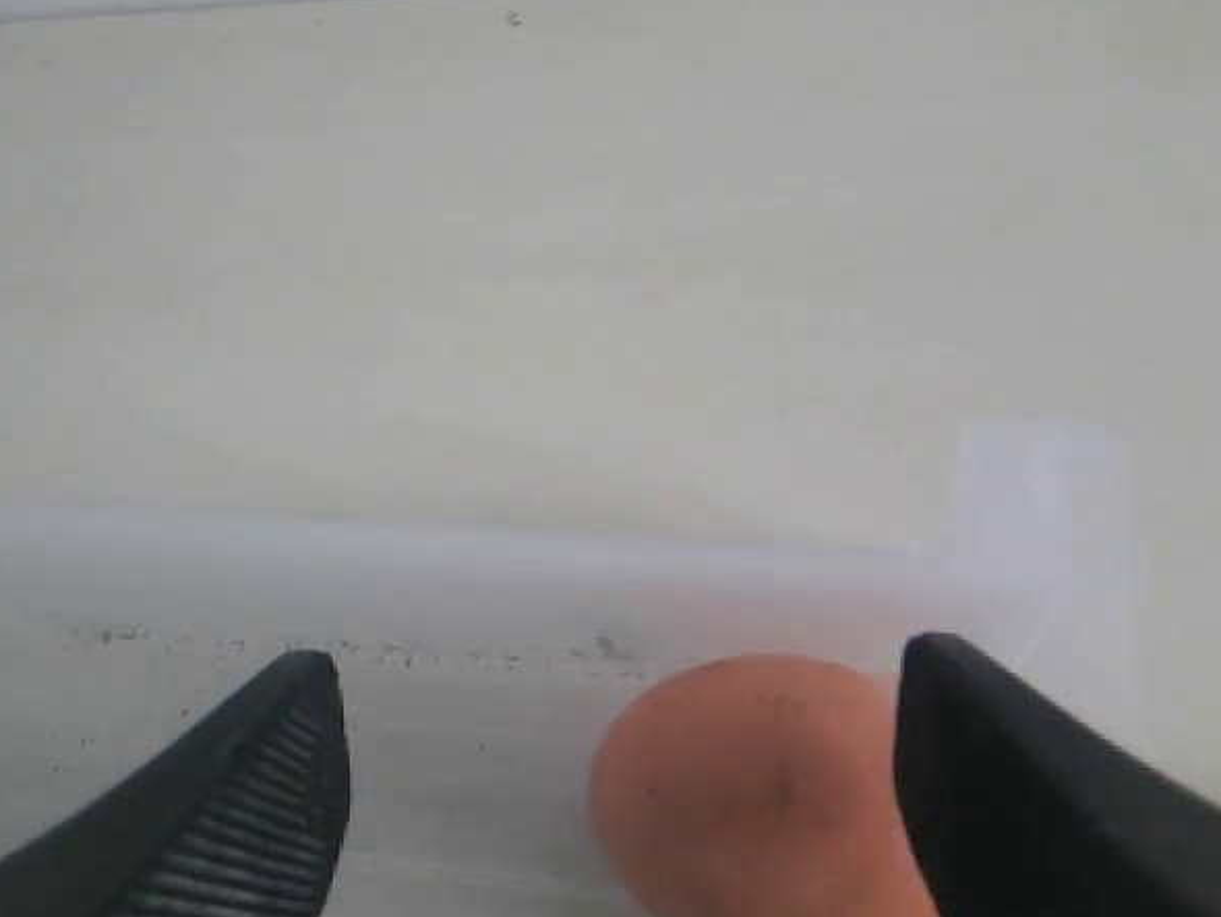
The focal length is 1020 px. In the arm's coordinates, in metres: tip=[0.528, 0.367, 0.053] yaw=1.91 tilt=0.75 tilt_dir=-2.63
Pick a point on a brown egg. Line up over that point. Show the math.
Brown egg: pixel (743, 806)
Going straight down, the gripper lands at: (648, 751)
Error right in the picture ≈ 0.014 m
Error up in the picture ≈ -0.008 m
Picture right, in the arm's axes = (cos(yaw), sin(yaw)) = (cos(1.91), sin(1.91)) = (-0.333, 0.943)
Picture up, in the arm's axes = (-sin(yaw), cos(yaw)) = (-0.943, -0.333)
Move = error right × picture right + error up × picture up = 0.014 × (-0.333, 0.943) + (-0.008) × (-0.943, -0.333) = (0.003, 0.016) m
New position = tip + move = (0.528, 0.367) + (0.003, 0.016) = (0.531, 0.383) m
Length of the move = √(0.003² + 0.016²) = 0.016 m
Lined up to begin with (within 0.02 m)? 0.016 < 0.02, so yes
